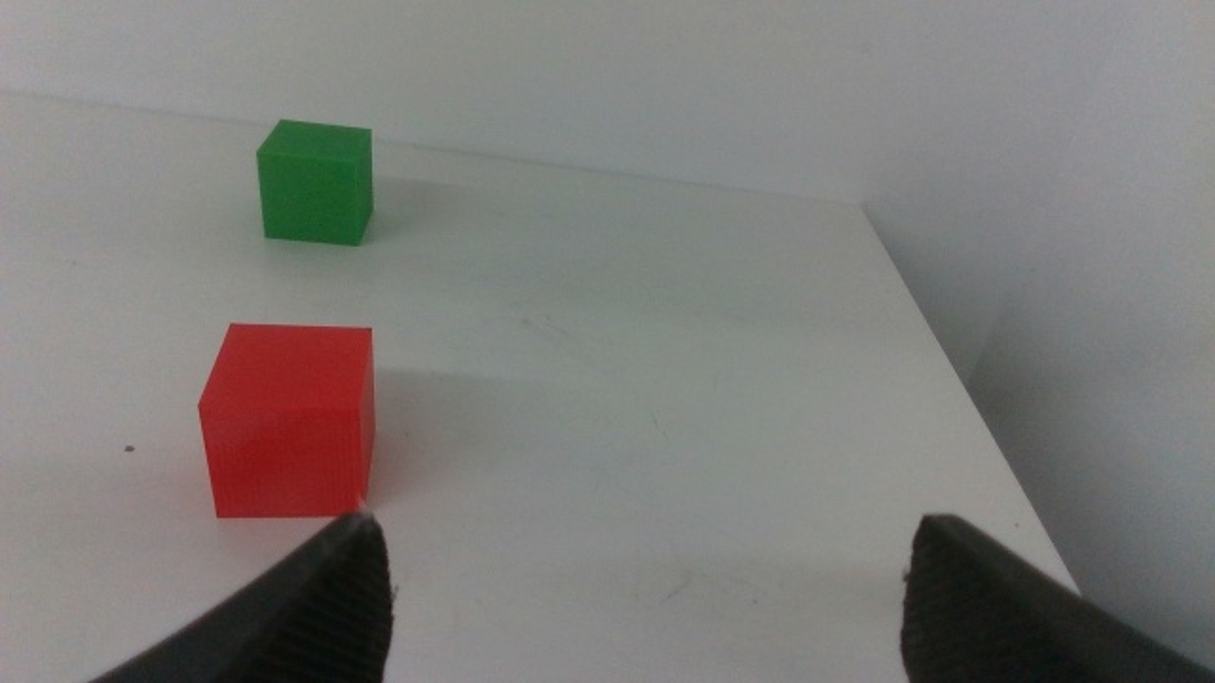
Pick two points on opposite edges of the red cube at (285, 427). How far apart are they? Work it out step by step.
Real span ≈ 7.0 cm
Edges: (285, 325), (285, 516)
Apparent span = 516 - 325 = 191 px
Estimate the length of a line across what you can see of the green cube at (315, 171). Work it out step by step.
Real span ≈ 6.8 cm
Edges: (309, 242), (320, 125)
Apparent span = sqrt((320 - 309)^2 + (242 - 125)^2) = 118 px
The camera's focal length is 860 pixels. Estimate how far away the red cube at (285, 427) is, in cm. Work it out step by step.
Depth = focal length * real span / apparent span = 860 * 7.0 / 191 = 31.5 cm
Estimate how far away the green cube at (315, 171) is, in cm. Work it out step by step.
Depth = focal length * real span / apparent span = 860 * 6.8 / 118 = 49.6 cm
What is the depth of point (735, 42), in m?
0.591
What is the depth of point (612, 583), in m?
0.312
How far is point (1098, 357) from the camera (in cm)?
57.2
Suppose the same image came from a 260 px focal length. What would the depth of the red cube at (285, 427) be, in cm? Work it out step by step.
Depth = focal length * real span / apparent span = 260 * 7.0 / 191 = 9.5 cm
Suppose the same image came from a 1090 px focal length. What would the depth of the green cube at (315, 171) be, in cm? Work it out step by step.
Depth = focal length * real span / apparent span = 1090 * 6.8 / 118 = 62.8 cm
